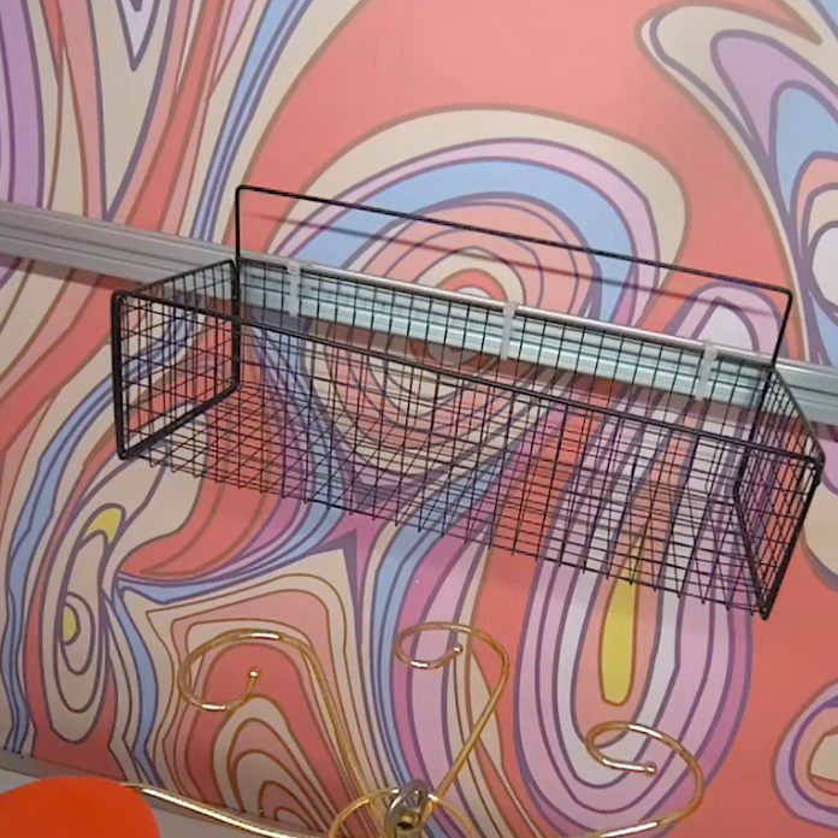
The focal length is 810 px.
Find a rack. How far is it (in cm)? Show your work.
Pixel: (597, 446)
Edge pixels: (432, 530), (505, 233)
Apparent size = sqrt((505 - 432)^2 + (530 - 233)^2) = 306 px
Actual size: about 21.9 cm
Distance from the camera = focal length * actual size / apparent size = 810 * 21.9 / 306 = 58.0 cm
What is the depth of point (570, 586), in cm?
65.1
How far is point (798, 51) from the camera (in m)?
0.510
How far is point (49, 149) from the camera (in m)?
0.592
